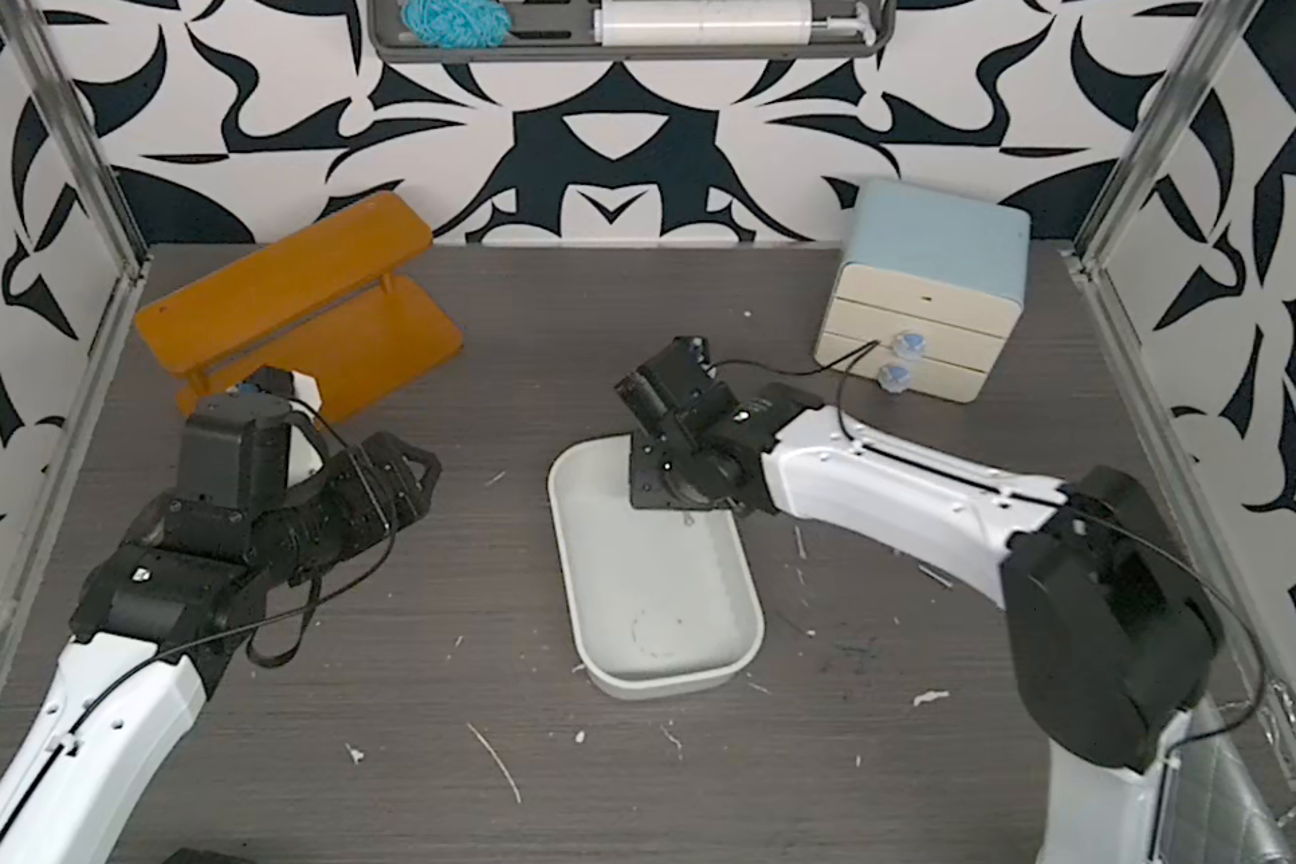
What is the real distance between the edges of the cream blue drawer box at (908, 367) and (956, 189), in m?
0.195
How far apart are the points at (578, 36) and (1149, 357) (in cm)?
76.4
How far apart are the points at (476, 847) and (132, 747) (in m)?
0.413
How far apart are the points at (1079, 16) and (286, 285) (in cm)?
84.5
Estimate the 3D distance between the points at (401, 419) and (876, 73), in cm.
62.5
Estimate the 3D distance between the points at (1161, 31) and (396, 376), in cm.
86.2
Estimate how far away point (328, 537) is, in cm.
66.3
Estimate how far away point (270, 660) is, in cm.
62.2
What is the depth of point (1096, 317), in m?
1.204
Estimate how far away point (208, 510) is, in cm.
57.8
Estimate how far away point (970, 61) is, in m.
1.073
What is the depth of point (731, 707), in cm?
87.4
